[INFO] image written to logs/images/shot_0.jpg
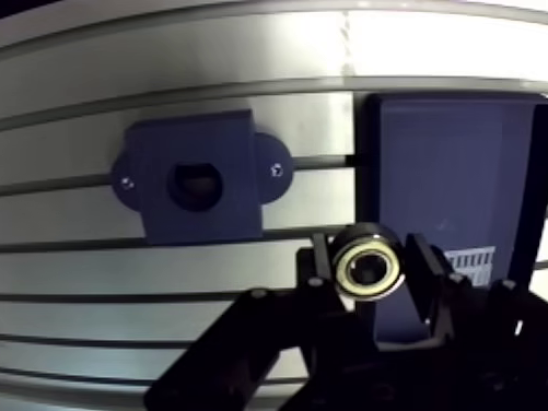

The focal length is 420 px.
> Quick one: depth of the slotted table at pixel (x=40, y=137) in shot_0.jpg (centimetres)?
25.6
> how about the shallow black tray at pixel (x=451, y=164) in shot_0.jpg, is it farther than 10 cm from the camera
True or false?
true
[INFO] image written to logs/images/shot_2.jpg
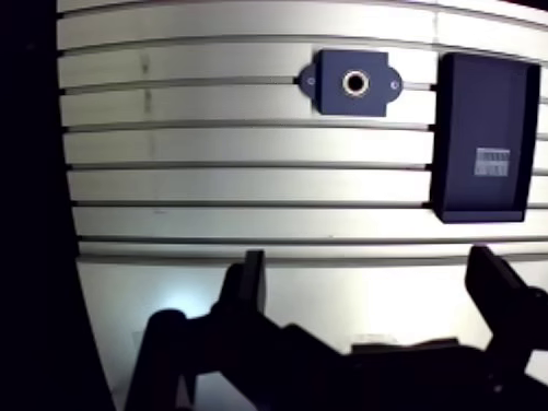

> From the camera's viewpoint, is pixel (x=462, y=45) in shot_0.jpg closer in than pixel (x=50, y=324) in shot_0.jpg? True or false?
true
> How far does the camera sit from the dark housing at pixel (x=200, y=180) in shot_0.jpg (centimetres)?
25.9
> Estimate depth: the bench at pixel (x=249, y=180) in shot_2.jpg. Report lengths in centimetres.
50.9
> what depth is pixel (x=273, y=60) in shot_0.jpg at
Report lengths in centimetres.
23.8
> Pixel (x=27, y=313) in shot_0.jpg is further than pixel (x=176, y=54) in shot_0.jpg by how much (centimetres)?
8.7
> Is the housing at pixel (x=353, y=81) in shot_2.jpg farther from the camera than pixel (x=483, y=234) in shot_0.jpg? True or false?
true
